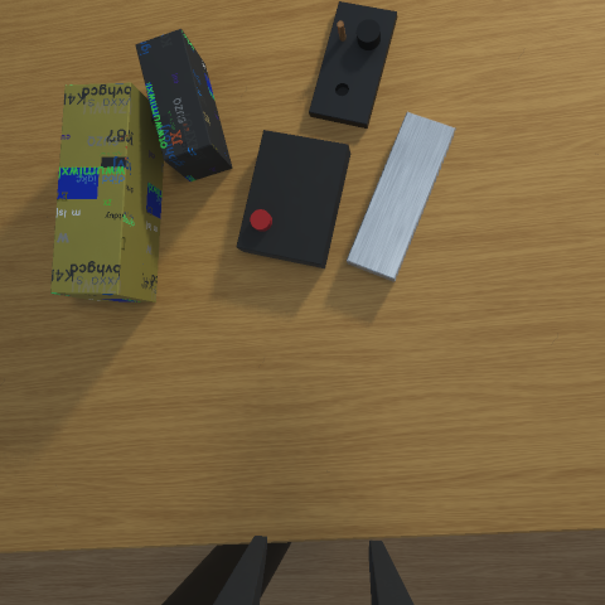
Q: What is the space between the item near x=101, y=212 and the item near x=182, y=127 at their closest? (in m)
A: 0.006 m
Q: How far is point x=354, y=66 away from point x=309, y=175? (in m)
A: 0.098 m
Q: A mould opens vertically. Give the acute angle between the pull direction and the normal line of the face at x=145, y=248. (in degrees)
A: 90 degrees
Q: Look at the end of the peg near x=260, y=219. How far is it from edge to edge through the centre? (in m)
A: 0.015 m
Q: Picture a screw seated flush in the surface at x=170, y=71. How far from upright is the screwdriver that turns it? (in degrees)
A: 0 degrees
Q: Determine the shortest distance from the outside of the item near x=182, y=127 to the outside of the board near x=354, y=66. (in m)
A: 0.072 m
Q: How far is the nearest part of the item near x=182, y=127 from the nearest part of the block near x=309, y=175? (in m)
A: 0.024 m
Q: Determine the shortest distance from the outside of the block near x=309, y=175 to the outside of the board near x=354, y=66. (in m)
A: 0.023 m
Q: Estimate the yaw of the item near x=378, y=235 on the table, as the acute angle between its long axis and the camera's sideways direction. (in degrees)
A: 67 degrees
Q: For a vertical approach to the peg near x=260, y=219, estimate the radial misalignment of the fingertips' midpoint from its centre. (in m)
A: 0.169 m
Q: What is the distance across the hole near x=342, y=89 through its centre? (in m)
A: 0.011 m
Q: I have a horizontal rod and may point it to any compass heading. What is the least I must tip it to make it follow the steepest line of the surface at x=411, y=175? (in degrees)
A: 0 degrees
